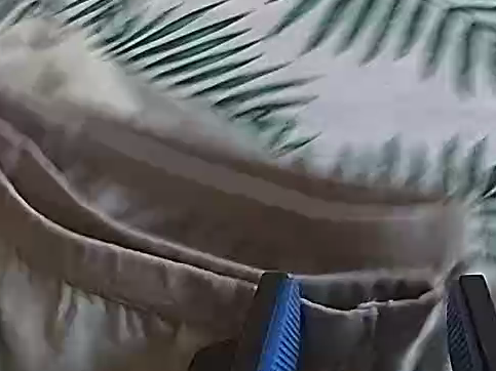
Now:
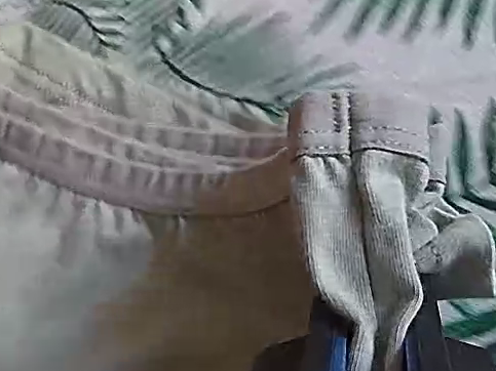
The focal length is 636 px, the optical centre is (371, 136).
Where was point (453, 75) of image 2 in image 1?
[413, 103]
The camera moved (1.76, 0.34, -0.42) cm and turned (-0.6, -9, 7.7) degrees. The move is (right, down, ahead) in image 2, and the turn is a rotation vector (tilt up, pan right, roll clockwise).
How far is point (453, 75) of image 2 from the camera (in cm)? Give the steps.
Same point in image 1: (413, 103)
Lens distortion: small
Corrected for the turn = (413, 103) rotated by (0.6, 9, -7.7) degrees = (510, 83)
Disparity in x = 510 - 453 = 57 px
Pixels from centre = 510 - 371 = 139 px
Depth = (focal length * move right - pixels from centre * move ahead) / disparity = (636 * 1.76 - 139 * (-0.42)) / 57 = (1119.36 - (-58.38)) / 57 = 1177.74 / 57 = 20.7 cm
